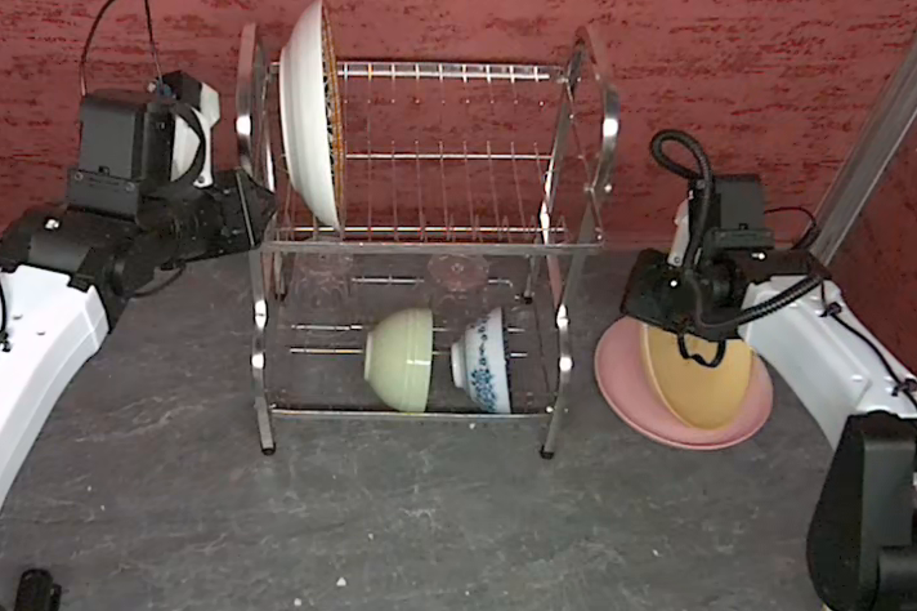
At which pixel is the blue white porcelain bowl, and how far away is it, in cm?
(479, 364), 94.6 cm
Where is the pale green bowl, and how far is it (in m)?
(397, 356), 0.948 m
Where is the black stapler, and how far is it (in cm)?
(39, 594), 90.5 cm
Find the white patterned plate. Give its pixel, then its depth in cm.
(304, 79), 74.9 cm
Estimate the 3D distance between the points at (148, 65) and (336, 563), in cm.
58.8
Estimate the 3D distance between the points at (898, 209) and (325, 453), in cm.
74.2
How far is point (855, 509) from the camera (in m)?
0.551
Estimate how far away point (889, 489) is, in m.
0.543
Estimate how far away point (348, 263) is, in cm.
103.6
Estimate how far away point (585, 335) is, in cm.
114.2
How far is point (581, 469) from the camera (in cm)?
102.6
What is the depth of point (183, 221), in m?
0.692
